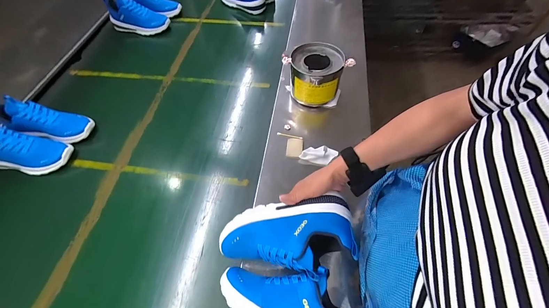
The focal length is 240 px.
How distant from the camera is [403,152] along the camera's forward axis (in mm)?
375

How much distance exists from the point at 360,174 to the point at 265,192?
0.214m

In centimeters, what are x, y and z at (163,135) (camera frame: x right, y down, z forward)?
(-30.0, -5.0, 65.9)

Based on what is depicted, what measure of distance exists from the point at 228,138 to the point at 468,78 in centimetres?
170.5

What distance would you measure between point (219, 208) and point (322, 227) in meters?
0.287

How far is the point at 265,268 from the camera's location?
0.480 meters

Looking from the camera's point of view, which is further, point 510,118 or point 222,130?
point 222,130

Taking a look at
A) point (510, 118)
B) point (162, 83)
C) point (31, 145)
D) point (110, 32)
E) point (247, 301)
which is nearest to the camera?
point (510, 118)

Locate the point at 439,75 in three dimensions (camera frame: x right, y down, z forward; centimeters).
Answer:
(107.9, -51.3, 159.6)

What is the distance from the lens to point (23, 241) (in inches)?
22.33

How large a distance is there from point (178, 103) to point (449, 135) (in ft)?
2.057

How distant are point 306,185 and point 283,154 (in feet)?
0.696

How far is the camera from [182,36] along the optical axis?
1.022 meters

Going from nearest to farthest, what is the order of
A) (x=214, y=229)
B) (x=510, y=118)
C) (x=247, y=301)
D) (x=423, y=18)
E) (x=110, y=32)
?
(x=510, y=118)
(x=247, y=301)
(x=214, y=229)
(x=110, y=32)
(x=423, y=18)

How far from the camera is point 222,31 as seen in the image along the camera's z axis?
100.8 cm

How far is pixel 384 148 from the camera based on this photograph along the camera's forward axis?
0.380 m

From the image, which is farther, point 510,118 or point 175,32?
point 175,32

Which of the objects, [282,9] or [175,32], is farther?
[282,9]

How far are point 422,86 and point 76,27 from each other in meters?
1.960

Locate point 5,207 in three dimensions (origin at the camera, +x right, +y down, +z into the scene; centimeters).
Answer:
(-65.2, 13.0, 59.2)

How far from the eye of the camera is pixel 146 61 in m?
1.126

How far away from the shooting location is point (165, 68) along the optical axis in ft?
3.765

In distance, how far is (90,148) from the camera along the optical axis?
2.222ft
